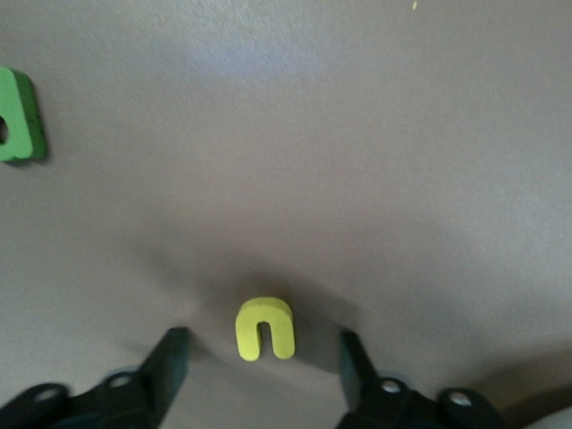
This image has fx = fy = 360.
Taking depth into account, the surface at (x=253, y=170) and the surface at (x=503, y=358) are 13.1 centimeters apart.
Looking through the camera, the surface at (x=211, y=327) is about 15.1 centimeters away.
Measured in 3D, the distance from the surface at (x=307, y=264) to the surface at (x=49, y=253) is 10.8 centimeters.
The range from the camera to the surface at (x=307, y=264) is 14.4 centimeters.
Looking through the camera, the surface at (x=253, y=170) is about 13.8 centimeters away.
